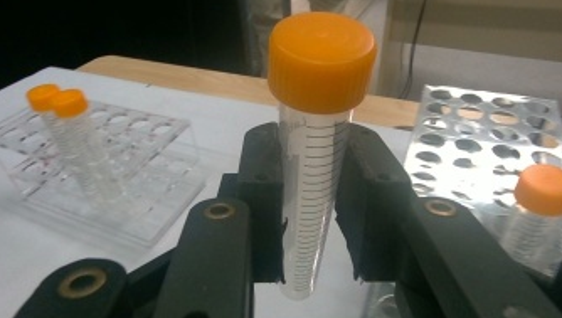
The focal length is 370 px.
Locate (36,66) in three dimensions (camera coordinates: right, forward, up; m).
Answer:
(-0.652, 0.969, 0.247)

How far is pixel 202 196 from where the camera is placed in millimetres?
334

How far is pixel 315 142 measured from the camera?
7.3 centimetres

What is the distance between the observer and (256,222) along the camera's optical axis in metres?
0.077

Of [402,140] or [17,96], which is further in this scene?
[17,96]

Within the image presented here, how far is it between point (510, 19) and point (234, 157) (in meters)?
1.320

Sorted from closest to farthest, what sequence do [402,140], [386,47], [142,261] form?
[142,261] → [402,140] → [386,47]

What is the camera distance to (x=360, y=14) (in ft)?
9.142

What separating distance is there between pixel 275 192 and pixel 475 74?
2192 millimetres

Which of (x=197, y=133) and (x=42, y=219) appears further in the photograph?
(x=197, y=133)

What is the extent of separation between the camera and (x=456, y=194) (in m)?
0.218

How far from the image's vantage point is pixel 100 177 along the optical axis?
26.0 centimetres

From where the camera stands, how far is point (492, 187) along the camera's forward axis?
221mm

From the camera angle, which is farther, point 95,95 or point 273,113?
point 95,95

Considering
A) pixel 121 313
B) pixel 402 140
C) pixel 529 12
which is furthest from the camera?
pixel 529 12

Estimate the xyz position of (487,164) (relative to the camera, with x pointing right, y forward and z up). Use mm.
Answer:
(135, 239, -3)

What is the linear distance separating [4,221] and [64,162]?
0.111 meters

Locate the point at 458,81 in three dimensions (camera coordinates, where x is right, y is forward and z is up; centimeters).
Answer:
(92.2, 188.9, 40.2)

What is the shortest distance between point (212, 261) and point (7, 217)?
13.96 inches

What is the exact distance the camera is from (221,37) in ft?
4.940

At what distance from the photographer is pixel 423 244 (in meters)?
0.066

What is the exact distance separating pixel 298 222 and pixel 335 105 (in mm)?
39

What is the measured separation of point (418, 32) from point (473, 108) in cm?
126.1
